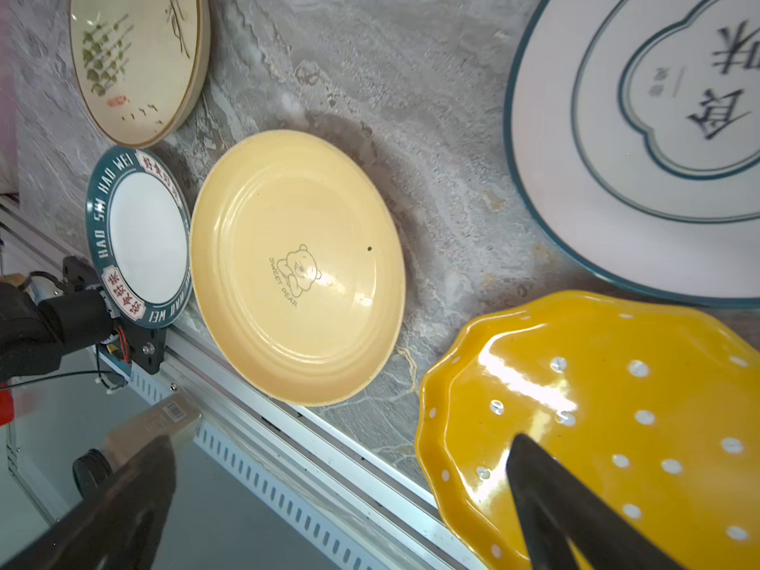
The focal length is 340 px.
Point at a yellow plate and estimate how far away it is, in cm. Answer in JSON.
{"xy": [294, 241], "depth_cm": 28.2}
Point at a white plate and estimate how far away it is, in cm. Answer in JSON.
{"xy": [662, 117], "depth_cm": 16.4}
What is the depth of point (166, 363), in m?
0.397
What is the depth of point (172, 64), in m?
0.305
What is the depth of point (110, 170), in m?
0.364
